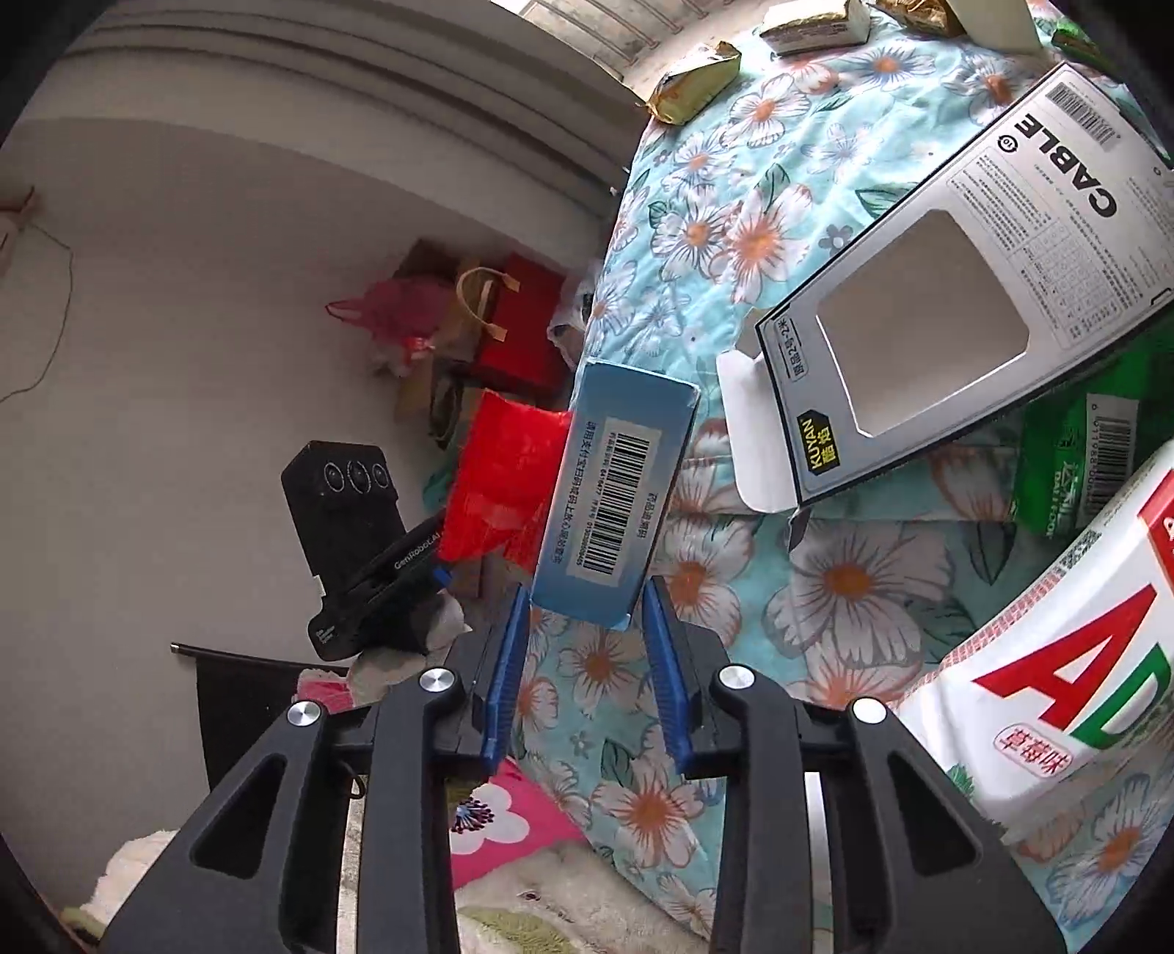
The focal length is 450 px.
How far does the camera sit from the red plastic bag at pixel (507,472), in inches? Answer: Looks like 5.8 inches.
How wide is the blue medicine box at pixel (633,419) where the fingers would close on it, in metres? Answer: 0.028 metres or so.
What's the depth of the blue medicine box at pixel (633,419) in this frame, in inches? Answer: About 4.3 inches from the camera.
